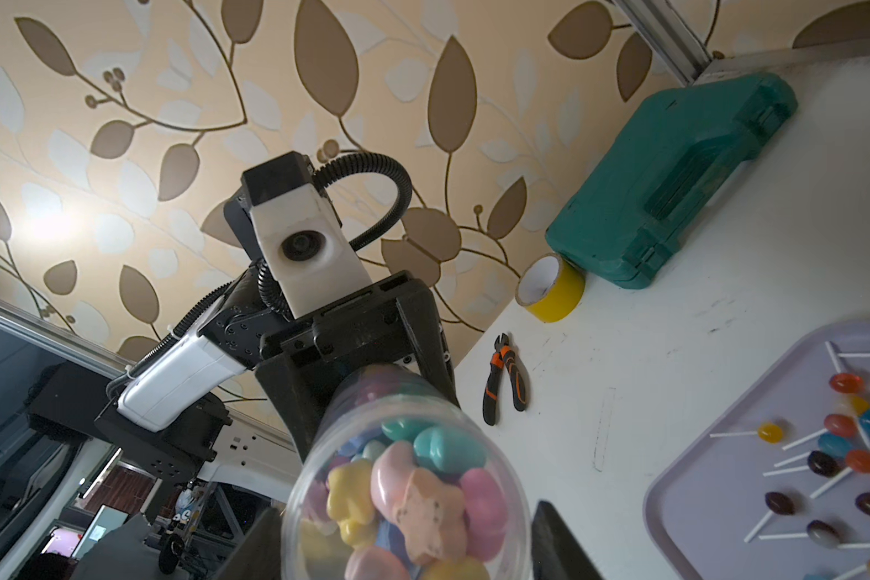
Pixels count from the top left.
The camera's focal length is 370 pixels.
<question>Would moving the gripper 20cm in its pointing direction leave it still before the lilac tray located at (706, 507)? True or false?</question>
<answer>false</answer>
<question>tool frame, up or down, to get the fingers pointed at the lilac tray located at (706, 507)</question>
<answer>down</answer>
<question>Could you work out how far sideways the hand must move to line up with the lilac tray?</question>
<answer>right by 24.6cm</answer>
